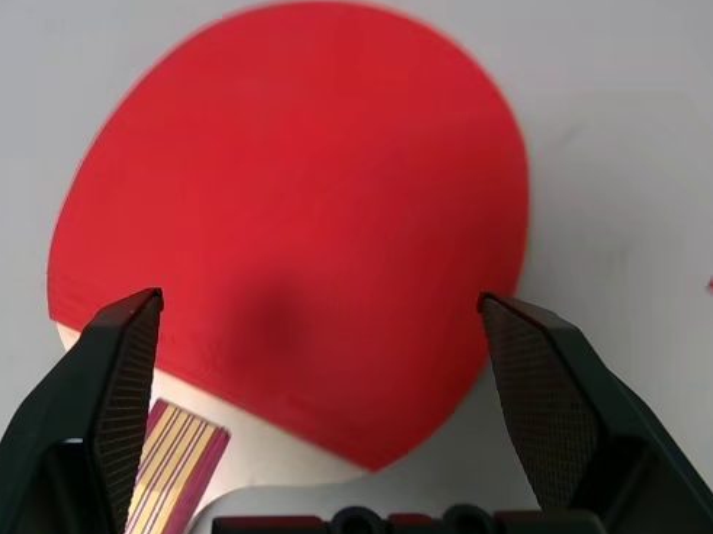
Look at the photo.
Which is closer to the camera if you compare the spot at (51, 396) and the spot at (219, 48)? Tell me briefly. The spot at (51, 396), by the look of it.
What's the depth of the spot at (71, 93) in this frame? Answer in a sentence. Its depth is about 22.0 centimeters.
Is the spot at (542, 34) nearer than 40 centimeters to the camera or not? Yes.
